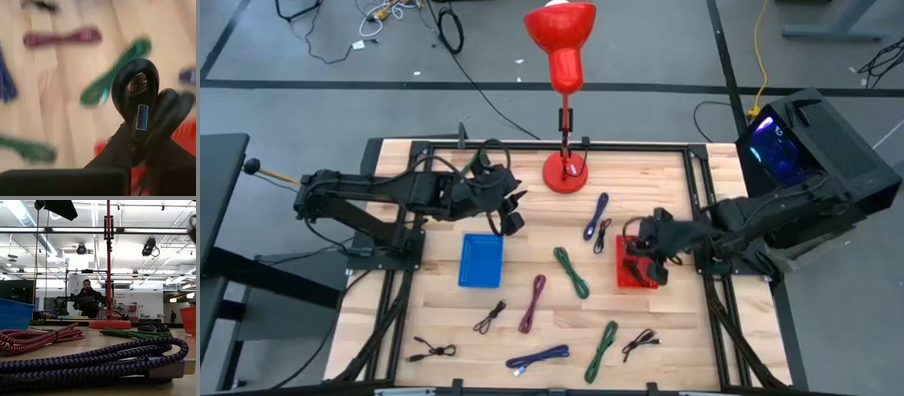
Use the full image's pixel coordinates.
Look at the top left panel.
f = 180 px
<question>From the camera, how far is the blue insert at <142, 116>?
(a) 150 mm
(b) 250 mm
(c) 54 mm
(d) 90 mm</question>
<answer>(d)</answer>
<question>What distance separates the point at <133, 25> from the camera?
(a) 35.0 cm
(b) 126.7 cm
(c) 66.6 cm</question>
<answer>(a)</answer>
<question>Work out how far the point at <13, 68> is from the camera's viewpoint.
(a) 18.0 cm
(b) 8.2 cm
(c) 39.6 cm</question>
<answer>(c)</answer>
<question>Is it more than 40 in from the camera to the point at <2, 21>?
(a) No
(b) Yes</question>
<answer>(a)</answer>
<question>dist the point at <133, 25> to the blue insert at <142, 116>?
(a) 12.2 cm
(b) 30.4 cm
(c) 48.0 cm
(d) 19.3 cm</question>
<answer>(b)</answer>
